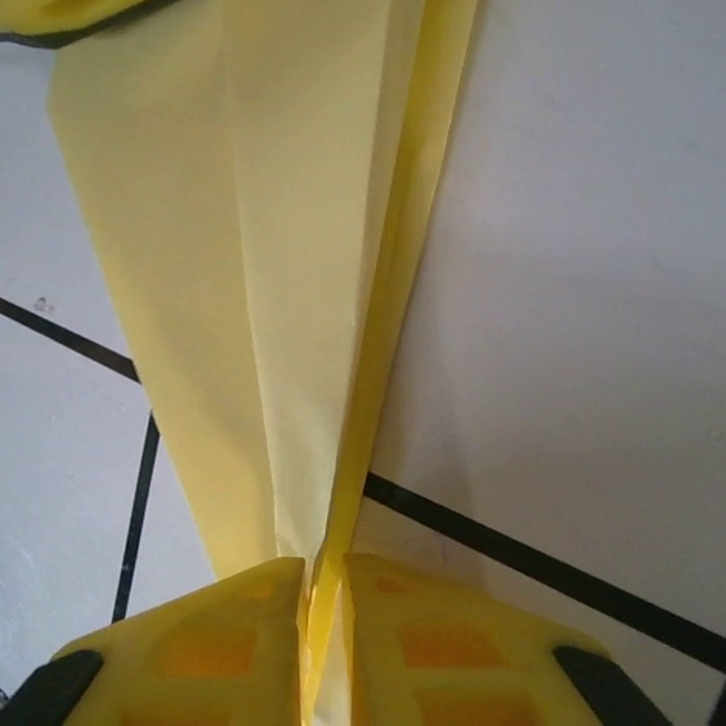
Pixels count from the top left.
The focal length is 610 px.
Prompt: Say whether the paper plane @ (280, 297) is less than 2 cm from the pincer tips. (yes/no)
Response: No

